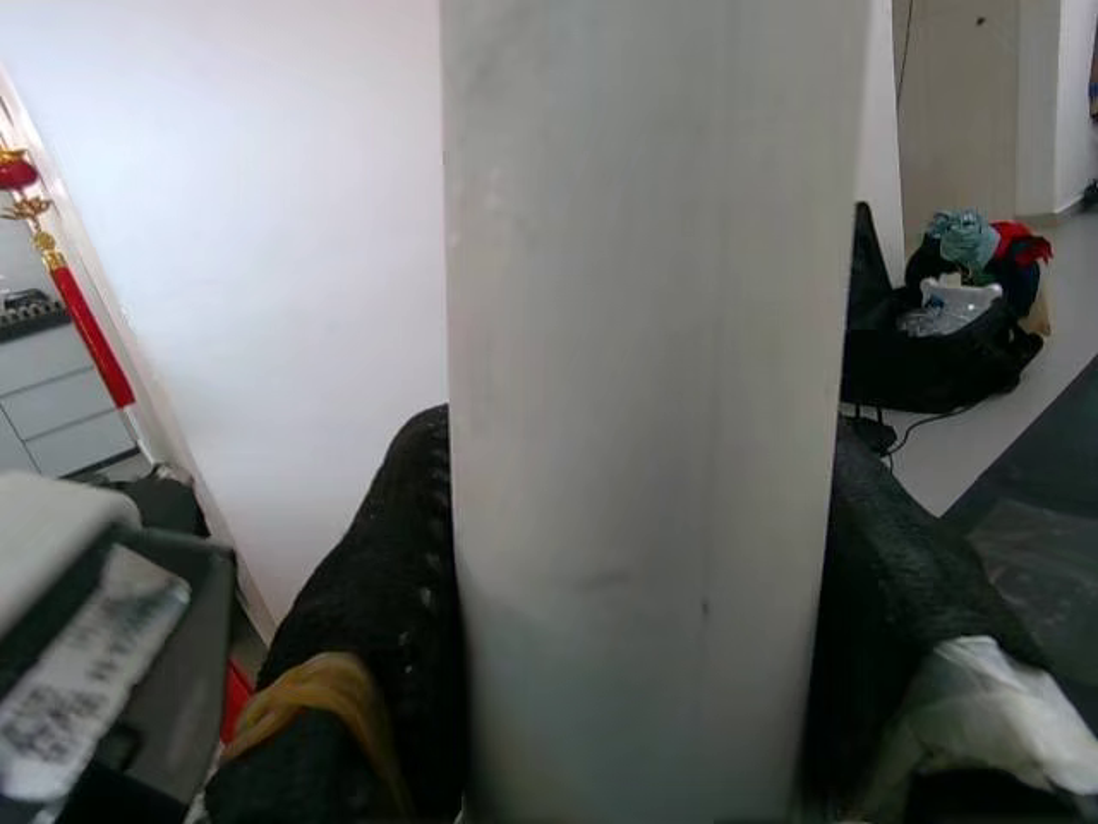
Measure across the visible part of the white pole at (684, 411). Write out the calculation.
True span ≈ 3.3 cm
Opposite edges: (452, 411), (834, 411)
Span in pixels = 834 - 452 = 382 px
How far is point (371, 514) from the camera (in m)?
0.069
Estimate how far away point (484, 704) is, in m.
0.063
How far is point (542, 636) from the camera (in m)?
0.058
